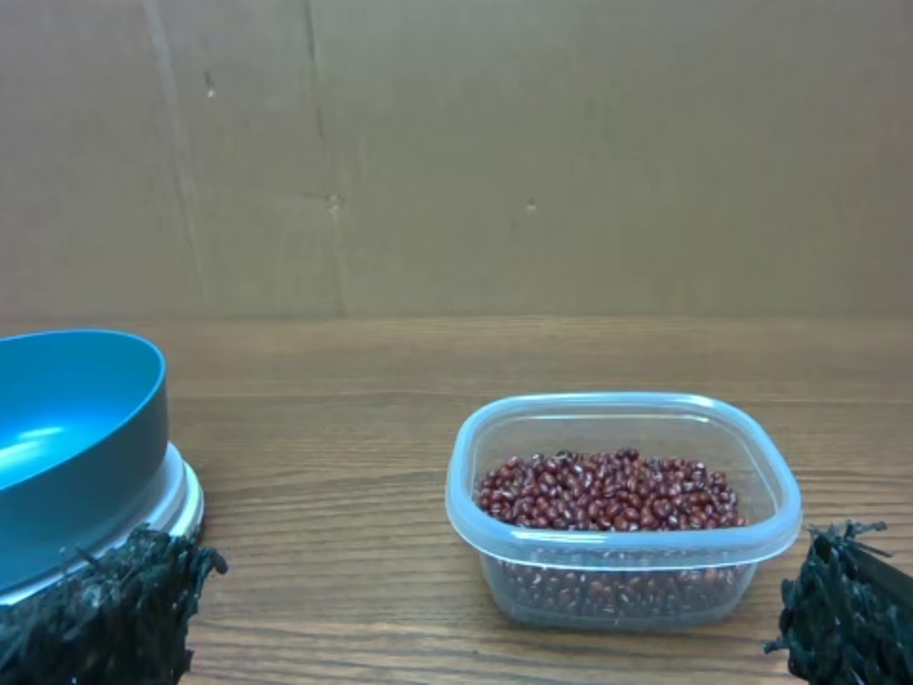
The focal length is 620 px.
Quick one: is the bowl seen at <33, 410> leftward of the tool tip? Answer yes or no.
yes
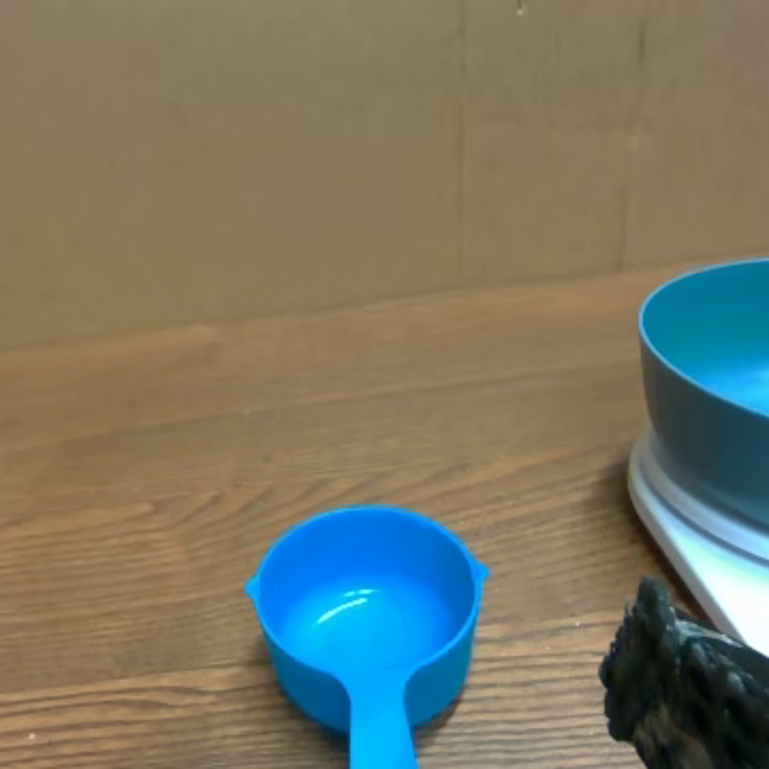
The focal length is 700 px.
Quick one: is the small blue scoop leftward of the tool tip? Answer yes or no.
no
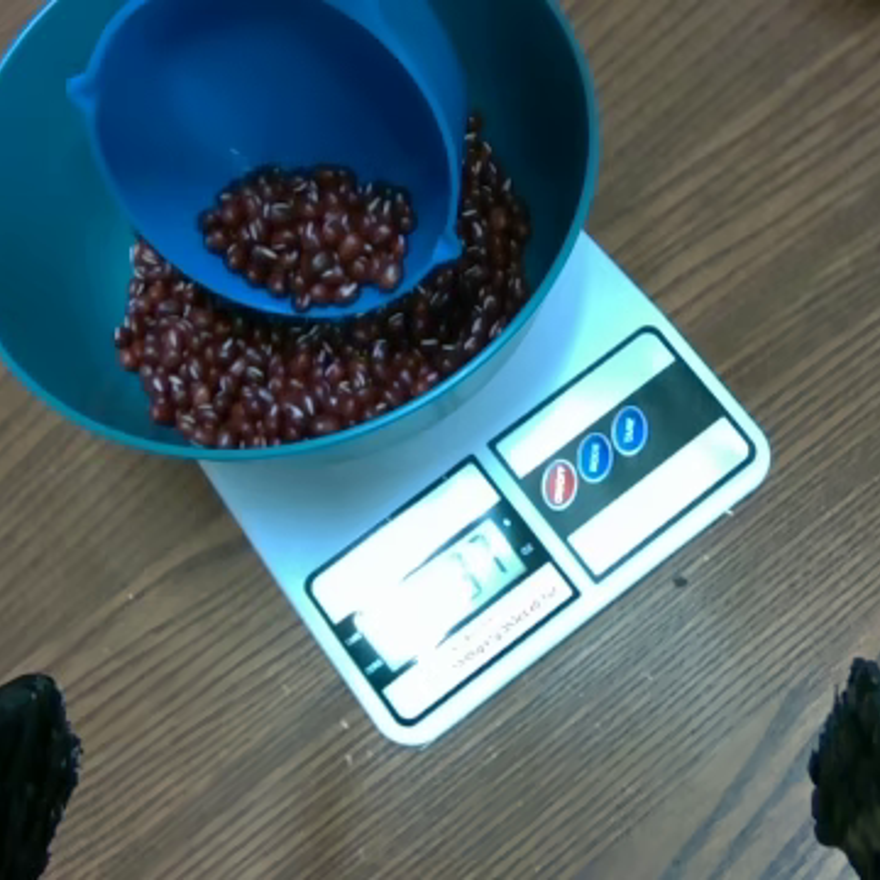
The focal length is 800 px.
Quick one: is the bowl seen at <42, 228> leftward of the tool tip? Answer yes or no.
yes
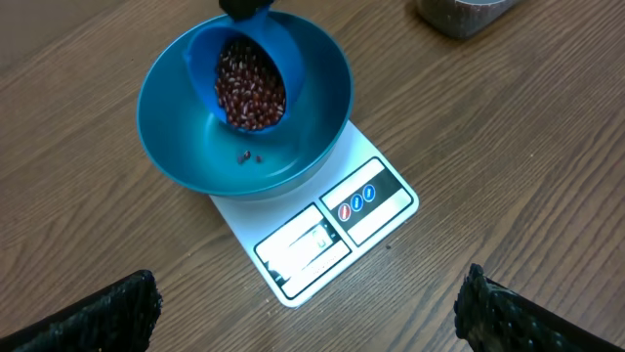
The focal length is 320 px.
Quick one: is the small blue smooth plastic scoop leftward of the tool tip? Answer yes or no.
yes
